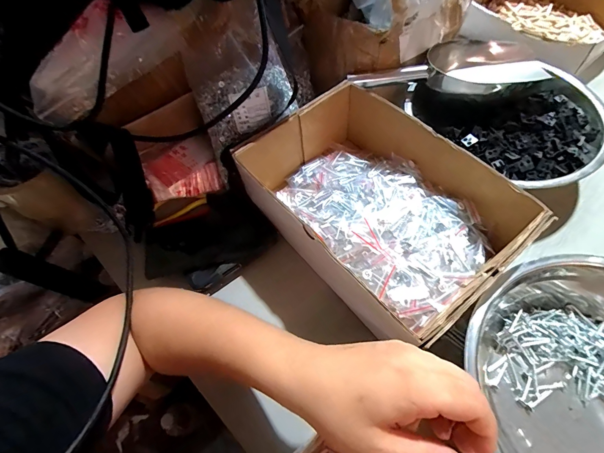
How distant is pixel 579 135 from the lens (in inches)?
16.02

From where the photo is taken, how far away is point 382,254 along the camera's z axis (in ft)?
1.129

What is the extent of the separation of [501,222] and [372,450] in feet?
0.912

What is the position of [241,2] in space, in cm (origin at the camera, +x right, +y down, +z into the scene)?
(-7.2, -26.6, 37.9)

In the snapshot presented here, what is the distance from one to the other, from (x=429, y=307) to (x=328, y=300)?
4.99 inches

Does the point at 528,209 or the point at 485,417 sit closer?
the point at 485,417

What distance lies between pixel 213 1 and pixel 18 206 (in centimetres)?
33.0

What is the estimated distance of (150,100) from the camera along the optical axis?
373mm

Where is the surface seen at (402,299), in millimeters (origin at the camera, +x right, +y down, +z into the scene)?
(101, 73, 320)

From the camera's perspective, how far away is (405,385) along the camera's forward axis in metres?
0.190

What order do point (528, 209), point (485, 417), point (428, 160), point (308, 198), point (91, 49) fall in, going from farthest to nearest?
1. point (308, 198)
2. point (428, 160)
3. point (528, 209)
4. point (91, 49)
5. point (485, 417)

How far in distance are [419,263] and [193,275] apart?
262 mm

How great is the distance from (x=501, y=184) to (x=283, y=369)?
29.5cm

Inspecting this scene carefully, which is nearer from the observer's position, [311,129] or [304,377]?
[304,377]

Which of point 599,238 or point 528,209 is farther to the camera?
point 599,238

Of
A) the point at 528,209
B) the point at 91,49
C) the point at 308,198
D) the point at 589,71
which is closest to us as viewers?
the point at 91,49

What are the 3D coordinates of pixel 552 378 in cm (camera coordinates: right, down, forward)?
(25.6, 15.5, 32.6)

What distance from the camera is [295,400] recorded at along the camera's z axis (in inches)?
8.30

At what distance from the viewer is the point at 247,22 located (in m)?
0.405

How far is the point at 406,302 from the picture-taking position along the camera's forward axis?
0.320 m

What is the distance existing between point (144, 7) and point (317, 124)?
0.745 feet

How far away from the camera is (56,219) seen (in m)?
0.416

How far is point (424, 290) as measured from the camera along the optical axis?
0.315m
